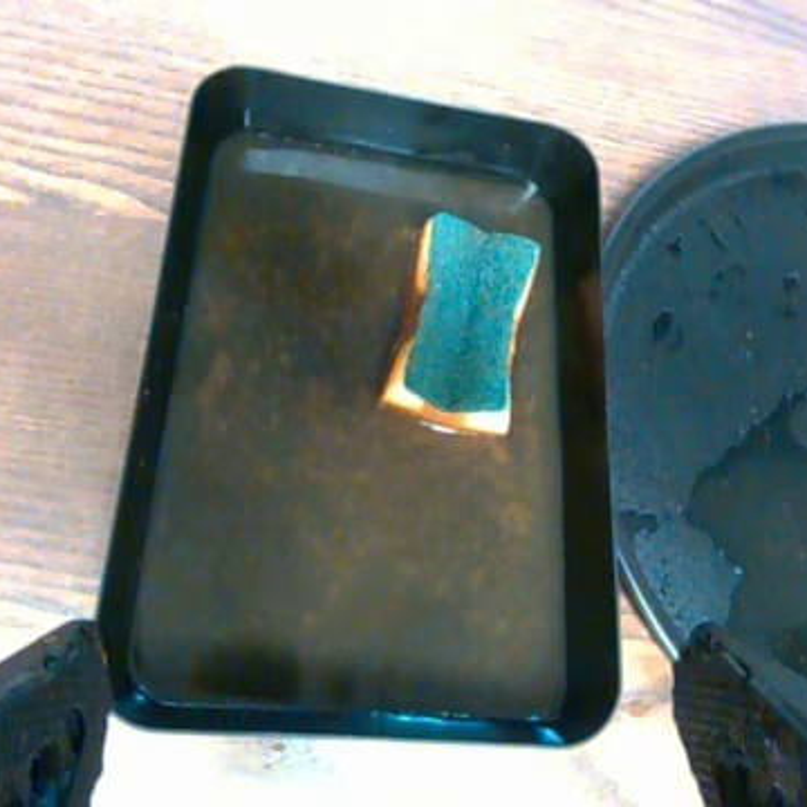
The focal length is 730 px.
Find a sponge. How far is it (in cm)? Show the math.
Position in the image: (449, 377)
Edge pixels: (441, 426), (488, 235)
Span in pixels = sqrt((488 - 441)**2 + (426 - 235)**2) = 197 px
Real span ~ 9.0 cm
Depth = focal length * real span / span in pixels = 730 * 9.0 / 197 = 33.4 cm
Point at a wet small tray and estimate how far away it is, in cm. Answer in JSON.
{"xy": [359, 572], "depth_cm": 29.5}
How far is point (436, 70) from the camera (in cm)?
39.2
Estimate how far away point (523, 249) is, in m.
0.33
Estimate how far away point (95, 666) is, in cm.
9.5
